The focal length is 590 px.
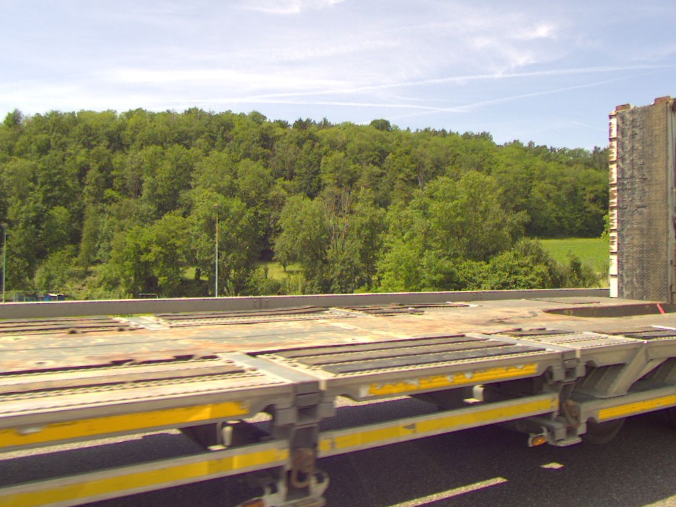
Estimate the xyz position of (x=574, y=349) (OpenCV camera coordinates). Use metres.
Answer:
(1.39, 0.55, 3.72)

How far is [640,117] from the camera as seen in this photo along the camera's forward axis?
9.00 metres

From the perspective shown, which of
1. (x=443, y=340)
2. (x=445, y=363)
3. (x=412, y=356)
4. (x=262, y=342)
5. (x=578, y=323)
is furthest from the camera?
(x=578, y=323)

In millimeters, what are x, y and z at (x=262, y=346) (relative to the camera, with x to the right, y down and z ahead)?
(-435, 504, 3304)

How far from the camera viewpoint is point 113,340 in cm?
329

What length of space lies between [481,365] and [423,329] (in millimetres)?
1020

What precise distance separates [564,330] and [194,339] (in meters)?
2.55

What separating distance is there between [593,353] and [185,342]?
246 centimetres

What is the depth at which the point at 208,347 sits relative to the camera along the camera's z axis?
317 cm

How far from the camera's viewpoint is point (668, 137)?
876 centimetres

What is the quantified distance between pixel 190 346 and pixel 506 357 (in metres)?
1.74

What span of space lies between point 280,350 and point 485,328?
6.20 ft

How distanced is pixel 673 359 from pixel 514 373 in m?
1.74

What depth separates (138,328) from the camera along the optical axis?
12.2 feet

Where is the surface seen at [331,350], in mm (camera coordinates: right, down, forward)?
(-43, 518, 3294)

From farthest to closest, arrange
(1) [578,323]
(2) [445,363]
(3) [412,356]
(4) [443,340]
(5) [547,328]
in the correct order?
(1) [578,323] → (5) [547,328] → (4) [443,340] → (3) [412,356] → (2) [445,363]

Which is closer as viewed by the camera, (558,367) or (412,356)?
(412,356)

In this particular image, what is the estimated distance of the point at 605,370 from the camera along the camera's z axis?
182 inches

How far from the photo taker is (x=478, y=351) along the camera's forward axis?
3331mm

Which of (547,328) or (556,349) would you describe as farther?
(547,328)

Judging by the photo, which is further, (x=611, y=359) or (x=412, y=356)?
(x=611, y=359)

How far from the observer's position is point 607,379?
415 cm

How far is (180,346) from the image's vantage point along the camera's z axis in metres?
3.16
